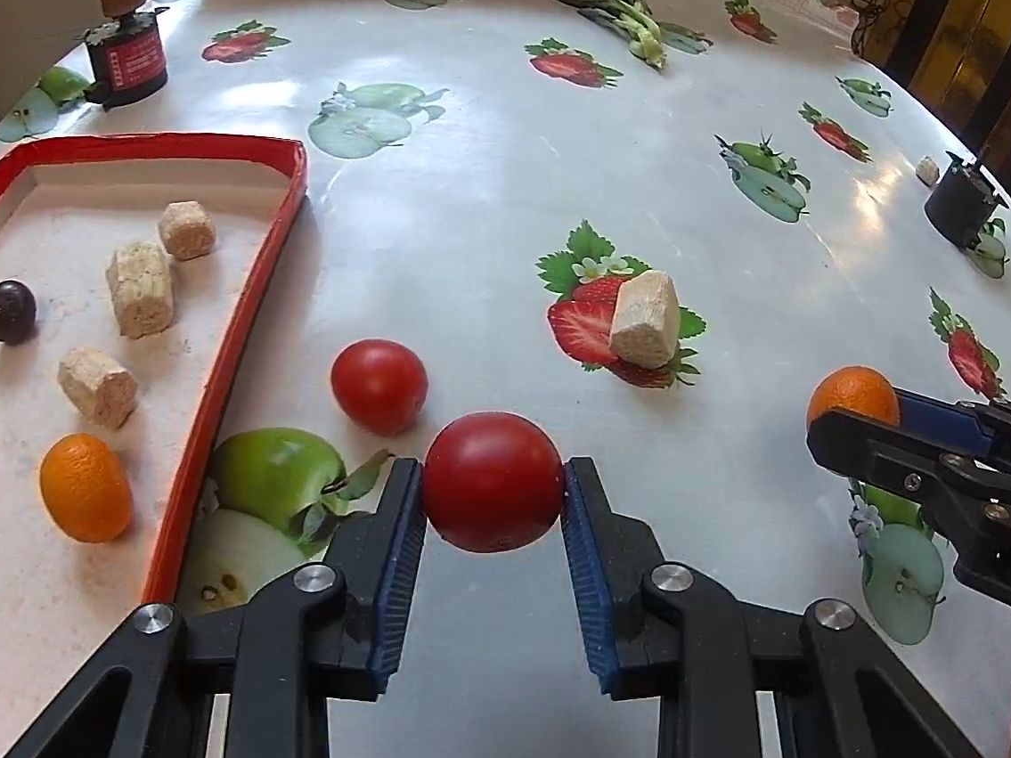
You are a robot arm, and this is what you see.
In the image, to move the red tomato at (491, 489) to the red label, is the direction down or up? Up.
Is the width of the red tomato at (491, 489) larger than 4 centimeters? No.
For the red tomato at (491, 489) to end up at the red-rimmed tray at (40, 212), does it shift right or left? Left.
